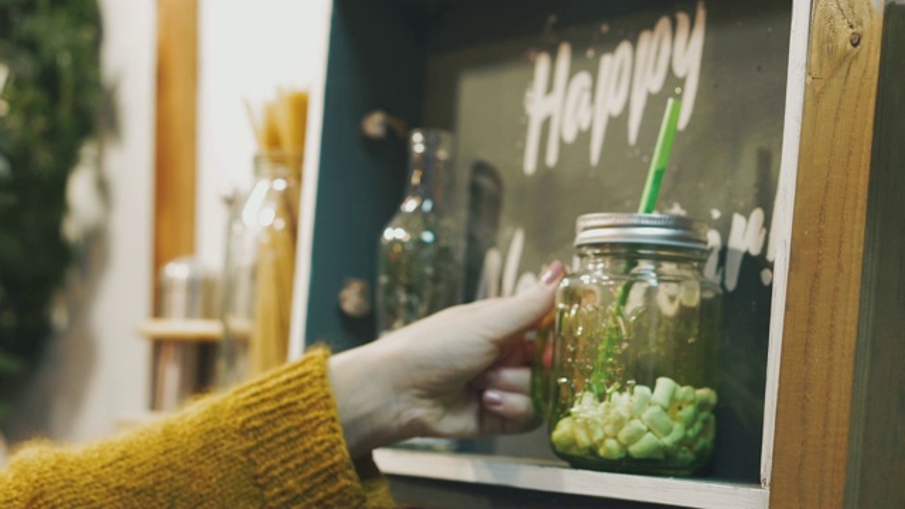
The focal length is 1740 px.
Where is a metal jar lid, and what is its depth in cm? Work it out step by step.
Location: (641, 229)
Edge pixels: (576, 226), (706, 233)
Apparent span = √((706 − 576)² + (233 − 226)²) = 130 px
Physical span ≈ 7.0 cm
Depth = focal length × physical span ÷ apparent span = 1740 × 7.0 ÷ 130 = 93.7 cm
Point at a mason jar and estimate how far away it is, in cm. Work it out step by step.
Location: (637, 347)
Edge pixels: (631, 471), (639, 214)
Apparent span = √((639 − 631)² + (471 − 214)²) = 257 px
Physical span ≈ 13.9 cm
Depth = focal length × physical span ÷ apparent span = 1740 × 13.9 ÷ 257 = 94.1 cm
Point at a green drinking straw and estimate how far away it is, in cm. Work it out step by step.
Location: (642, 208)
Edge pixels: (597, 395), (676, 101)
Apparent span = √((676 − 597)² + (395 − 101)²) = 304 px
Physical span ≈ 16.6 cm
Depth = focal length × physical span ÷ apparent span = 1740 × 16.6 ÷ 304 = 95.0 cm
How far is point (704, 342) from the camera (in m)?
0.952
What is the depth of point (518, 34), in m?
1.149
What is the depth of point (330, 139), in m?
1.138
